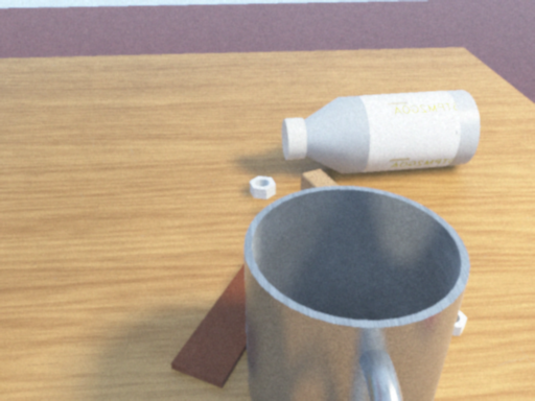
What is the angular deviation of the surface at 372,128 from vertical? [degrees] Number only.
34
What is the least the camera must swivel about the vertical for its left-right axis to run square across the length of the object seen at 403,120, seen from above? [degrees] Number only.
81
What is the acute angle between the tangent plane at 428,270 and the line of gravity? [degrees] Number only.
0
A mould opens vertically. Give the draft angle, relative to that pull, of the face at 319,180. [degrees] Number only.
89
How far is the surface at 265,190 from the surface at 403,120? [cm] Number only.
10.8
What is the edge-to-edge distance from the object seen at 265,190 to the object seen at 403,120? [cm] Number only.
1.9
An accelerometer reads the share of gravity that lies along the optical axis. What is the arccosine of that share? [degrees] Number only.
56
